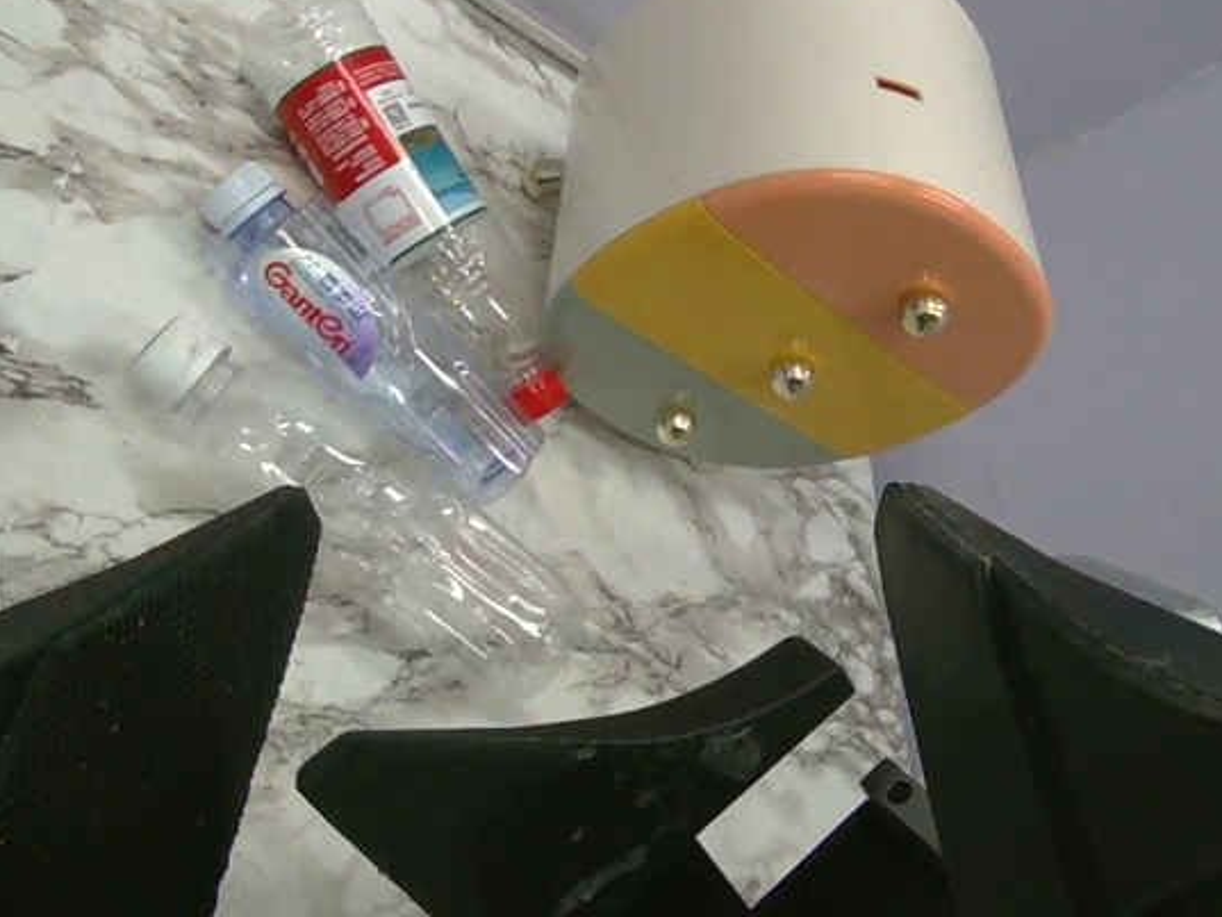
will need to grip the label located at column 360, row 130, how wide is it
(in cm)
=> 6.1 cm
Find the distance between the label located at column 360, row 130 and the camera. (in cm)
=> 45.0 cm
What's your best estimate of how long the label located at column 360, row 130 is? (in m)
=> 0.090 m
